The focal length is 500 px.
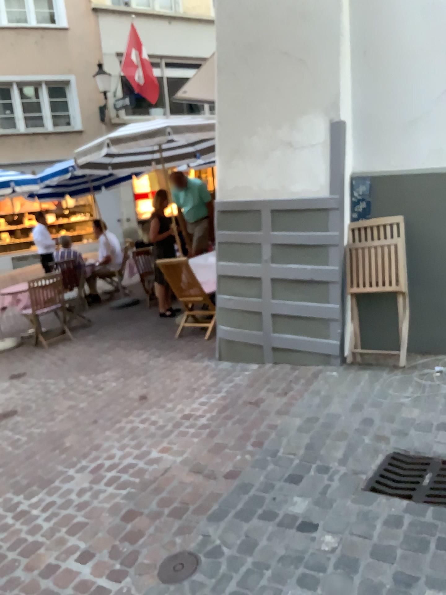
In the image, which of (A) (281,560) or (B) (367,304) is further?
(B) (367,304)

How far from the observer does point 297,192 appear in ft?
12.3

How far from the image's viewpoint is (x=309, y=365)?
3.93 m

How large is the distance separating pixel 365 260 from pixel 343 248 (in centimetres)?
17

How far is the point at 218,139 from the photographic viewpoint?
13.3ft

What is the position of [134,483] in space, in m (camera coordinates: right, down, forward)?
(-0.47, 1.04, 2.70)

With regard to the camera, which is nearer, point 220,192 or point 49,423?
point 49,423

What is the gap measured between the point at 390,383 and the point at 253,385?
3.14 ft

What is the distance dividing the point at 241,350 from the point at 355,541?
95.0 inches

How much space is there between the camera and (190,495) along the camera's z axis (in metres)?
2.49

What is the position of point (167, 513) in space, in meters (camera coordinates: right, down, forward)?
(-0.26, 1.06, 2.38)

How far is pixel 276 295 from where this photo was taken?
3.99m

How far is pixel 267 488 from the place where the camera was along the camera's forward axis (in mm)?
2414

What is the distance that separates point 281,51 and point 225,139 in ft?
2.53

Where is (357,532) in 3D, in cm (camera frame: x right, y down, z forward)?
(54, 97, 201)

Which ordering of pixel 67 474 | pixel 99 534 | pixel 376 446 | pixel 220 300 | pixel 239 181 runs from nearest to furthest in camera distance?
pixel 99 534 → pixel 376 446 → pixel 67 474 → pixel 239 181 → pixel 220 300

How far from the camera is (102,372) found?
476 centimetres

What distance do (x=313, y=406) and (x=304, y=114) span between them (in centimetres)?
205

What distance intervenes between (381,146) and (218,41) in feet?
4.98

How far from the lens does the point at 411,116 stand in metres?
3.34

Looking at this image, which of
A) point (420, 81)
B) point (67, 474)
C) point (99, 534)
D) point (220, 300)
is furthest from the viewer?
point (220, 300)

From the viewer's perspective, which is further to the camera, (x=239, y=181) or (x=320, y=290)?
(x=239, y=181)

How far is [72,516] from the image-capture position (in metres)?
2.54
